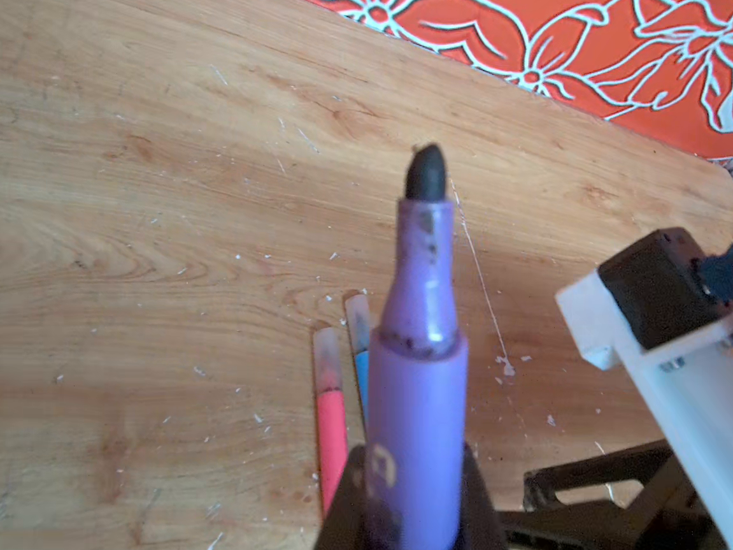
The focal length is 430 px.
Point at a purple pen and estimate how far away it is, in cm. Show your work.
Pixel: (417, 345)
Edges: (369, 378), (465, 382)
Size in the image = √((465 − 369)² + (382 − 378)²) = 96 px
Physical size ≈ 1.5 cm
Distance from the camera = focal length × physical size / size in the image = 430 × 1.5 / 96 = 6.7 cm
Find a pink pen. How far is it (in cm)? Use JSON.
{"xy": [328, 372], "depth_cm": 25.5}
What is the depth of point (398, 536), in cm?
6.9
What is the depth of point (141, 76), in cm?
32.4
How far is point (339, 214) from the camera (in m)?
0.331
